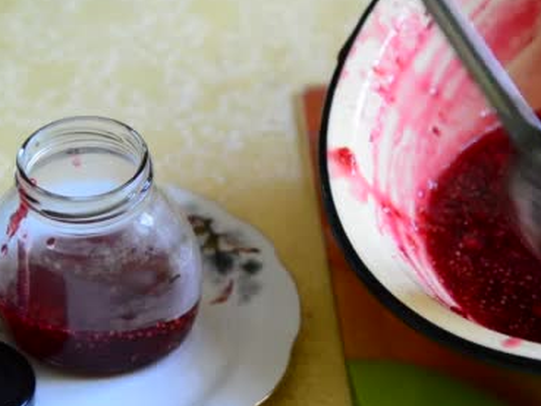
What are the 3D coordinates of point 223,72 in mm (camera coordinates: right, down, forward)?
(-46, -126, 1025)

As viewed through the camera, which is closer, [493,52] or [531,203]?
[531,203]

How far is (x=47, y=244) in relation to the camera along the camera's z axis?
70 centimetres

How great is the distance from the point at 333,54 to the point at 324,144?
317 mm

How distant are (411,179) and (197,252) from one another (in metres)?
0.20

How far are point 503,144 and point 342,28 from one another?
240mm

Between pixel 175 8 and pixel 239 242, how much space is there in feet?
1.19

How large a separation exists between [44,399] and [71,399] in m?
0.02

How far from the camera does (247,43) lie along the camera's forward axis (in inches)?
41.4

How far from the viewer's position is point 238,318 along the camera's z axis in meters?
0.77

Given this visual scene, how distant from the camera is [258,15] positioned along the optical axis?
1080 mm

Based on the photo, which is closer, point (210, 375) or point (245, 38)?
point (210, 375)

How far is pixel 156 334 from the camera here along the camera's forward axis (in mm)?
715

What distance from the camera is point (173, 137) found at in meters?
0.96

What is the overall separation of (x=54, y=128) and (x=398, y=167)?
0.87 ft

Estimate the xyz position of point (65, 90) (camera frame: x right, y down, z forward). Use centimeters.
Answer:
(-19, -11, 100)

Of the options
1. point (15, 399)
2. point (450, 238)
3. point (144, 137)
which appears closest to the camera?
point (15, 399)

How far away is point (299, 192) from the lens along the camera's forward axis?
2.97ft

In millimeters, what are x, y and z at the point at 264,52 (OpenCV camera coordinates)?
(-6, -149, 1042)

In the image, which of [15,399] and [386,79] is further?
[386,79]

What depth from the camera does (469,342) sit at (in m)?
0.61

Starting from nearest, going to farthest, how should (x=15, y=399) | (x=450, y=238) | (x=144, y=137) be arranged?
(x=15, y=399)
(x=450, y=238)
(x=144, y=137)

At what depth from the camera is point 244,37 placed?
1.06 meters
